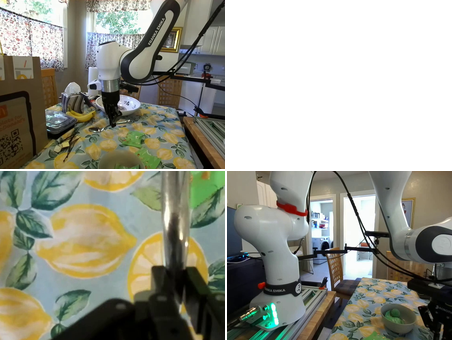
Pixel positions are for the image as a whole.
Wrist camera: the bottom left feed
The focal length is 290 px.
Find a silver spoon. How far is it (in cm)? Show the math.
Location: (175, 190)
Edge pixels: (161, 190), (190, 190)
Size in the image = 190 - 161 = 29 px
Physical size: about 1.6 cm
Depth = focal length * physical size / size in the image = 290 * 1.6 / 29 = 16.0 cm
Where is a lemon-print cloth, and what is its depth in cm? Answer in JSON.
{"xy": [83, 240], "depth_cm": 25.8}
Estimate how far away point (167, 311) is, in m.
0.118
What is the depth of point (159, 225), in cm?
25.4
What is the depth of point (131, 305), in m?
0.121
